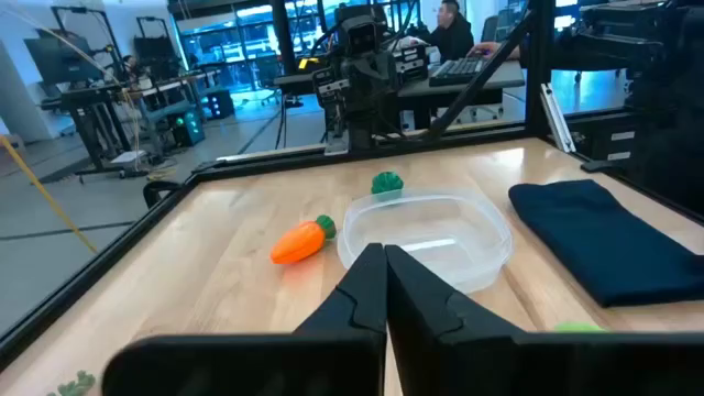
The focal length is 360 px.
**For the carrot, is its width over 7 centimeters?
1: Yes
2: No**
2

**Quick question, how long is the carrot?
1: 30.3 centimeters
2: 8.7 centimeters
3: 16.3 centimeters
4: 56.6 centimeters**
2

